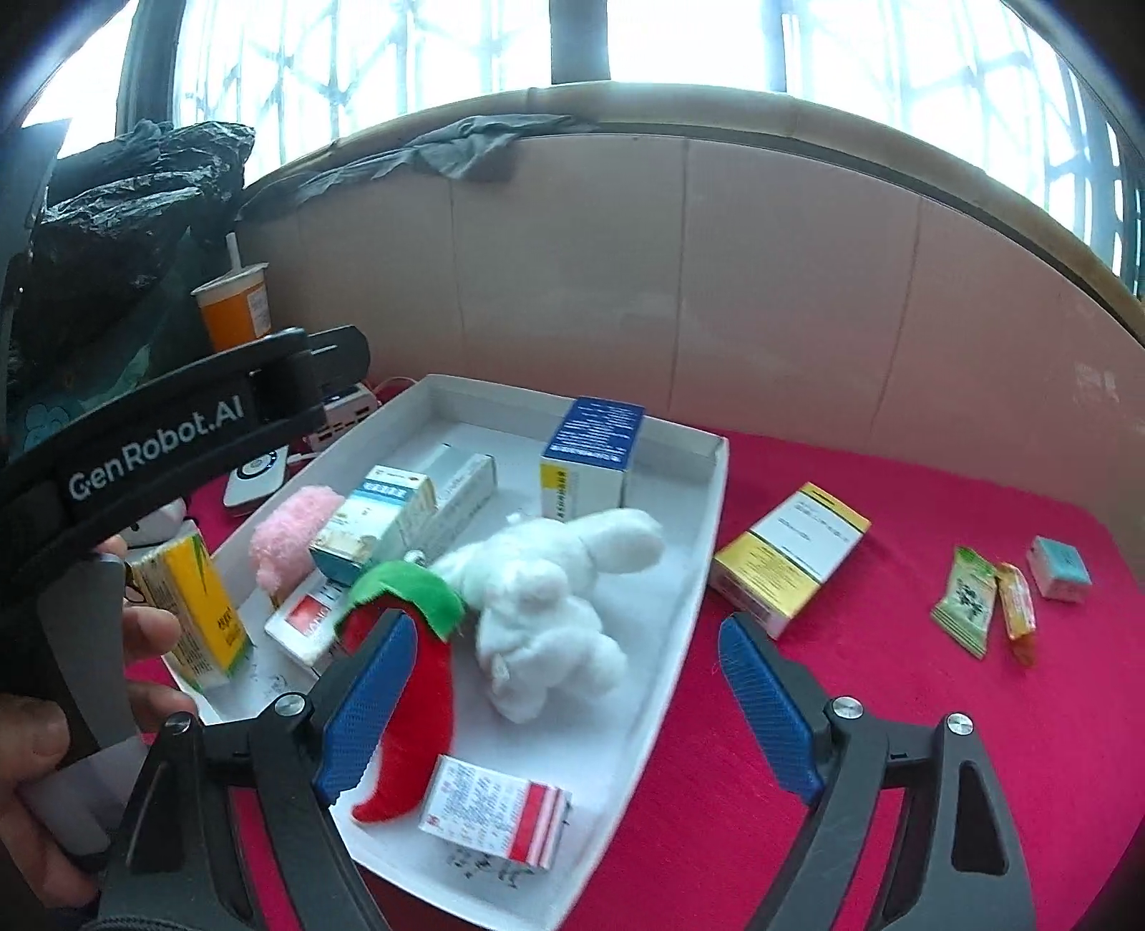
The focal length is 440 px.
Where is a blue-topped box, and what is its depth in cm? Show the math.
Pixel: (590, 458)
Edge pixels: (544, 449), (626, 470)
Apparent size = √((626 − 544)² + (470 − 449)²) = 85 px
True size ≈ 4.9 cm
Depth = focal length × true size / apparent size = 440 × 4.9 / 85 = 25.4 cm
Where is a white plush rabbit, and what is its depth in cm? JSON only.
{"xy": [551, 594], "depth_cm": 16.7}
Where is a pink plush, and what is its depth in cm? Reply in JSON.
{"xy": [289, 526], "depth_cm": 19.9}
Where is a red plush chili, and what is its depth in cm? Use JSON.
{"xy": [419, 687], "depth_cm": 15.6}
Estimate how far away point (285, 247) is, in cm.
36.9
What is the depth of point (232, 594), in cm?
21.4
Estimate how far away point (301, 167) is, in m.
0.315
